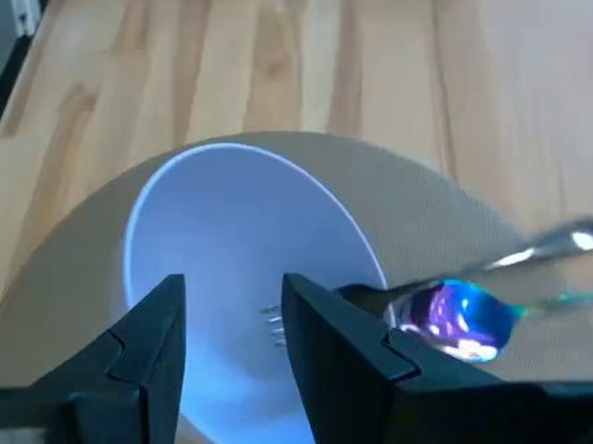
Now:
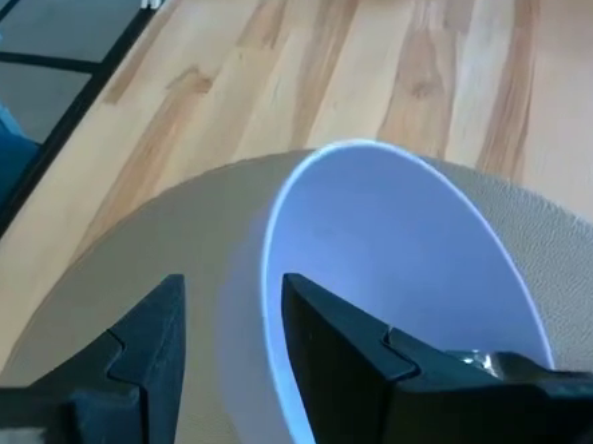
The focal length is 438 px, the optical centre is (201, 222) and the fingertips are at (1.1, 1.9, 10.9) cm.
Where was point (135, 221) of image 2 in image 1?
[54, 241]
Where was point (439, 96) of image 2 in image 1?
[290, 74]
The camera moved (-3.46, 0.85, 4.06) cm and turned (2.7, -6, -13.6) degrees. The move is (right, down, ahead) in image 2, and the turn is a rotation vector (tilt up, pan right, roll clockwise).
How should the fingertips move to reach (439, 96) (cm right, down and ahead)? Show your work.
In image 1: (290, 74)
Lens distortion: small
Without the rotation = (290, 74) rotated by (-2.7, 6, 13.6) degrees = (368, 123)
Shift in x = 368 - 439 = -71 px
Pixels from centre = 368 - 201 = 167 px
Depth = (focal length × move right - pixels from centre × move ahead) / shift = (438 × (-3.46) - 167 × 4.06) / (-71) = (-1515.48 - 678.02) / (-71) = -2193.5 / (-71) = 30.9 cm
Right of the camera ≈ 17.0 cm
Down from the camera ≈ -9.0 cm
From the fingertips = (right, down, depth) - fingertips = (17.0, -9.0, 30.9) - (1.1, 1.9, 10.9) = (15.9, -10.9, 20.0) cm
Is that point where the fingertips would close? no
